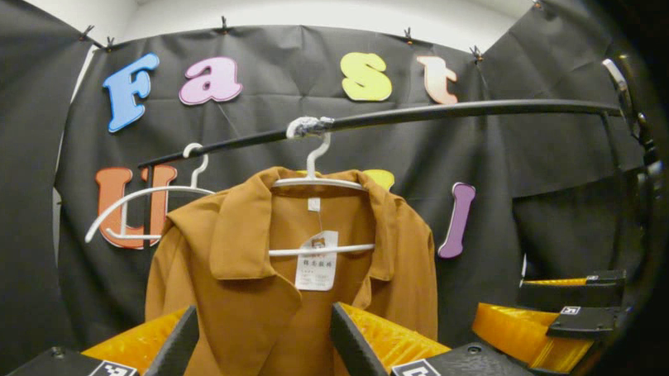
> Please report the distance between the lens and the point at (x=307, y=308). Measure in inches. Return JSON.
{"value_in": 11.6}
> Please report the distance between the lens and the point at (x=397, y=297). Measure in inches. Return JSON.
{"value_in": 12.0}
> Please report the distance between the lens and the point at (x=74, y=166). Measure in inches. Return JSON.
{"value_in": 21.9}
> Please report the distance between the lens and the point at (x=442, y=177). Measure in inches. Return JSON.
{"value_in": 32.8}
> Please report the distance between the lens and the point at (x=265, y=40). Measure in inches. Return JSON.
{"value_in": 31.5}
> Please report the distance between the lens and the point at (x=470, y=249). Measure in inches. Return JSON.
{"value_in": 31.1}
